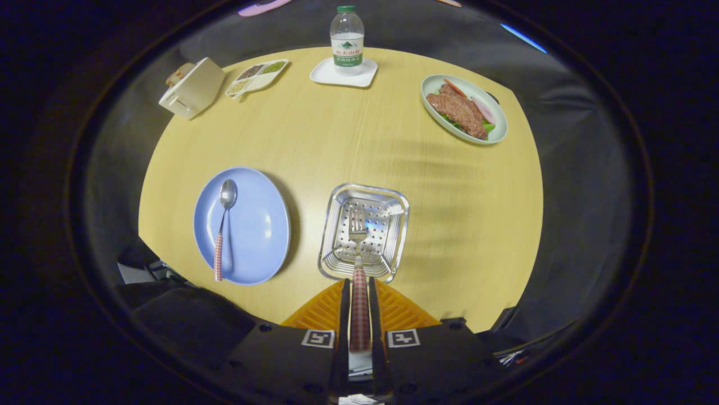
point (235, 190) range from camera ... 26.6 cm
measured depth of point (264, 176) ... 24.5 cm
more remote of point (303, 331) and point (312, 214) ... point (312, 214)
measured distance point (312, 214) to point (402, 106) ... 28.2 cm
